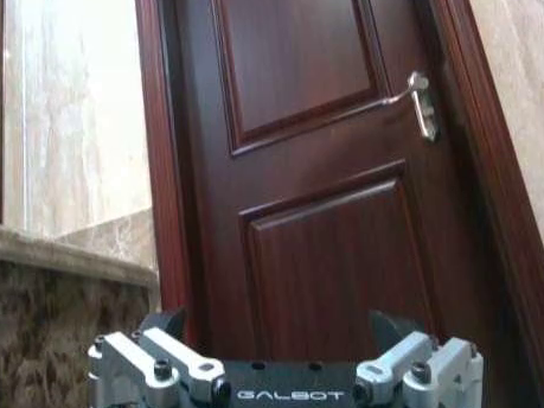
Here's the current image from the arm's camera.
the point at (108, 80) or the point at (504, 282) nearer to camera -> point at (504, 282)
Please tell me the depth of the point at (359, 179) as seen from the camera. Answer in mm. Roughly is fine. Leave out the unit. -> 1013
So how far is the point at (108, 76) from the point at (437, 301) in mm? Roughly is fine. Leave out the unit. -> 995
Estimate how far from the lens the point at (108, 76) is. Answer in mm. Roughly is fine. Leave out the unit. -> 1100
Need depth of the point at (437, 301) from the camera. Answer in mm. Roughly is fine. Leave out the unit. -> 928
